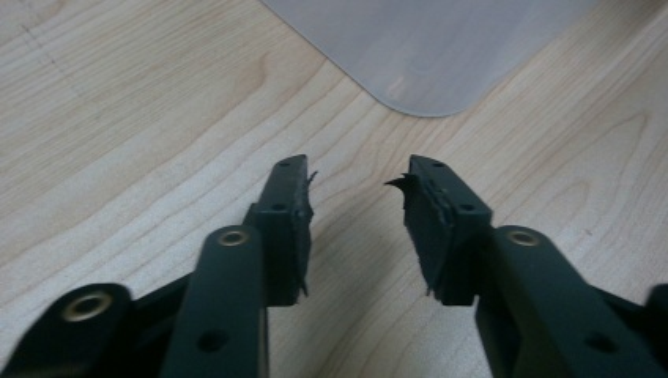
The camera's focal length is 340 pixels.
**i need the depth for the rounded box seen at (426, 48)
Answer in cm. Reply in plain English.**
The distance from the camera to the rounded box seen at (426, 48) is 15.6 centimetres.

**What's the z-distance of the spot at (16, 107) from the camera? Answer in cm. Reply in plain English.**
The camera sees the spot at (16, 107) at a depth of 13.8 centimetres.

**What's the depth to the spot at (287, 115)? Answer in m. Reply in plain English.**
Seen from the camera, the spot at (287, 115) lies at a depth of 0.139 metres.

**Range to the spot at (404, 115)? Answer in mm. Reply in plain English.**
The spot at (404, 115) lies at roughly 140 millimetres from the camera.

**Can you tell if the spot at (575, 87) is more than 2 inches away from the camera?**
Yes.

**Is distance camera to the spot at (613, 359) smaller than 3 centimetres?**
No.

